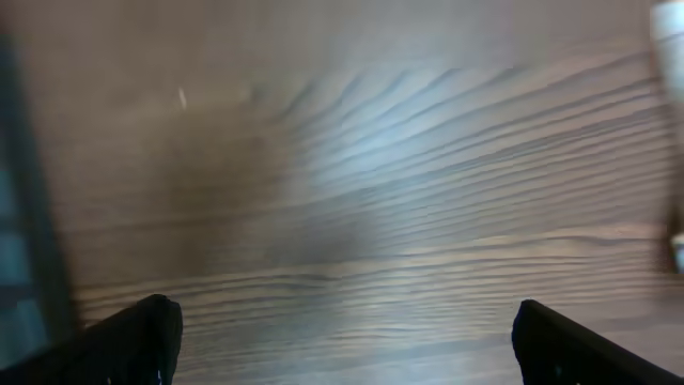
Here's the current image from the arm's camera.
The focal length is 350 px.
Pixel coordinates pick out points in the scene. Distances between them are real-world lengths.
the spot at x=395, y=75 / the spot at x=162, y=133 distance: 15.8 cm
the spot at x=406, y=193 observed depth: 23.9 cm
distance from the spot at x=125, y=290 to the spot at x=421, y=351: 21.0 cm
